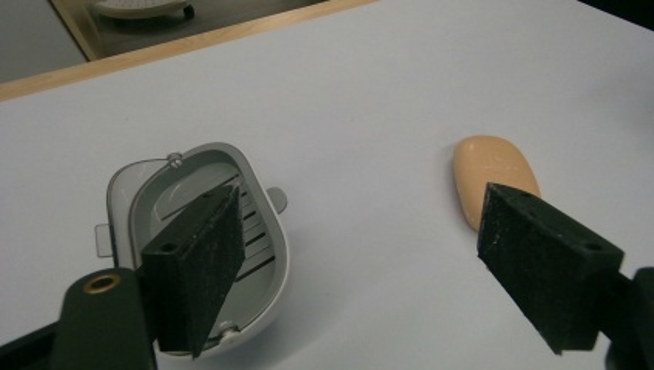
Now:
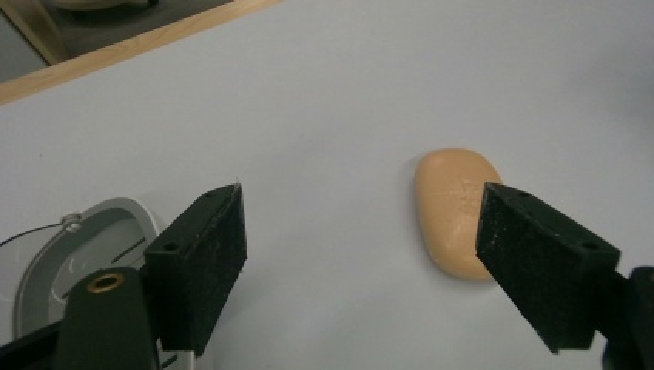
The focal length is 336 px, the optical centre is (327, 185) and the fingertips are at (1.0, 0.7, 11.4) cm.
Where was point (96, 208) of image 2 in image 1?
[196, 149]
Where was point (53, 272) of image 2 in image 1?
[155, 198]
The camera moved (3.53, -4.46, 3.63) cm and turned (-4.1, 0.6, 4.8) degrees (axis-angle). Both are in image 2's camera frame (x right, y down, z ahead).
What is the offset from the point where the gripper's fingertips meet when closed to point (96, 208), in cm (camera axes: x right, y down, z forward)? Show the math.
In image 1: (196, 149)
Lens distortion: small
With the camera's turn undone = (196, 149) rotated by (4.1, -0.6, -4.8) degrees = (187, 136)
Parallax in x = 187 - 96 = 91 px
Pixels from centre = 187 - 327 = -140 px
Depth = (focal length * move right - pixels from centre * move ahead) / parallax = (336 * 3.53 - (-140) * 3.63) / 91 = (1186.08 - (-508.2)) / 91 = 1694.28 / 91 = 18.6 cm
Right of the camera = (x - centre x) * depth / focal length = (96 - 327) * 18.6 / 336 = -12.8 cm
Down from the camera = (y - centre y) * depth / focal length = (208 - 185) * 18.6 / 336 = 1.3 cm
From the fingertips = (right, down, depth) - fingertips = (-12.8, 1.3, 18.6) - (1.0, 0.7, 11.4) = (-13.8, 0.6, 7.2) cm
Would closing now pinch that exact spot? no
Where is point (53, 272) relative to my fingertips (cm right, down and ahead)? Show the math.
In image 1: (155, 198)
Lens distortion: small
With the camera's turn undone = (155, 198) rotated by (4.1, -0.6, -4.8) degrees = (152, 189)
Parallax in x = 152 - 53 = 99 px
Pixels from centre = 152 - 327 = -175 px
Depth = (focal length * move right - pixels from centre * move ahead) / parallax = (336 * 3.53 - (-175) * 3.63) / 99 = (1186.08 - (-635.25)) / 99 = 1821.33 / 99 = 18.4 cm
Right of the camera ≈ -15.2 cm
Down from the camera ≈ 4.8 cm
From the fingertips = (right, down, depth) - fingertips = (-15.2, 4.8, 18.4) - (1.0, 0.7, 11.4) = (-16.2, 4.1, 7.0) cm
Would closing now pinch that exact spot? no
